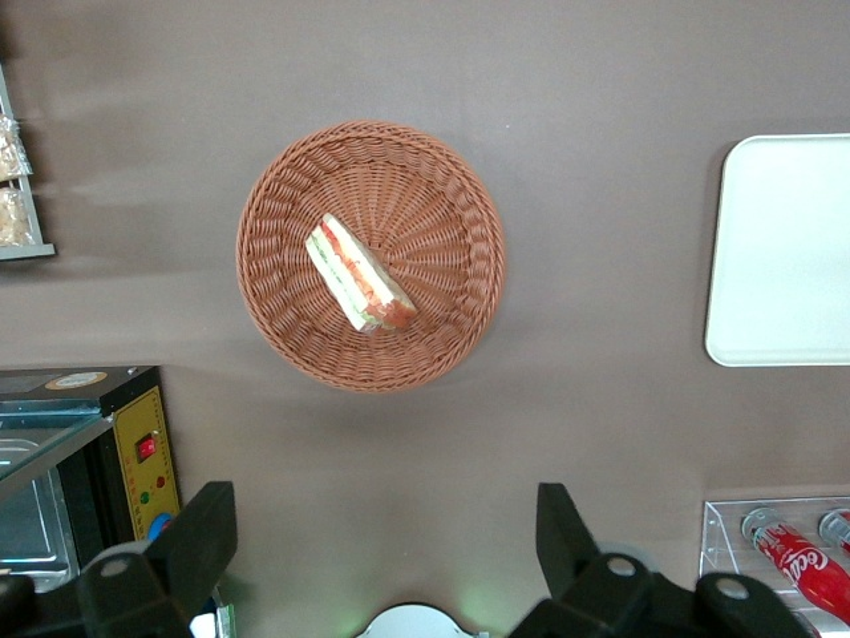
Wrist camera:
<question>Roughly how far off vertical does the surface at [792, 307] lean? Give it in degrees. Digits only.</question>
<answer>89</answer>
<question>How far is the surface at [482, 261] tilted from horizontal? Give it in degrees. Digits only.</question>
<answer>58</answer>
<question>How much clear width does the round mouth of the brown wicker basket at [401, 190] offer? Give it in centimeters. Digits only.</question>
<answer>27.8</answer>
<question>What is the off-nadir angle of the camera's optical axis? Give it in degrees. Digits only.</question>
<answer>12</answer>
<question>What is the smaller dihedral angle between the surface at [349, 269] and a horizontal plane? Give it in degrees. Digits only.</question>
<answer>41</answer>
